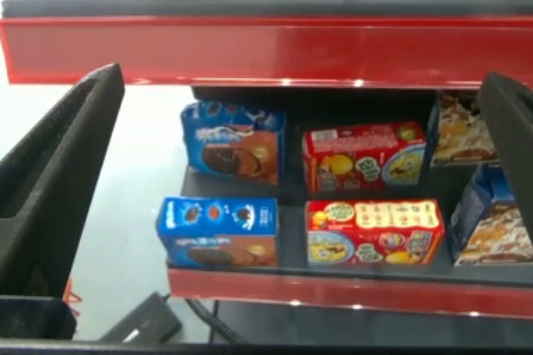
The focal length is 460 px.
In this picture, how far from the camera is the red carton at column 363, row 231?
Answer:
49.9 cm
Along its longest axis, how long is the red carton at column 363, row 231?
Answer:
14.8 cm
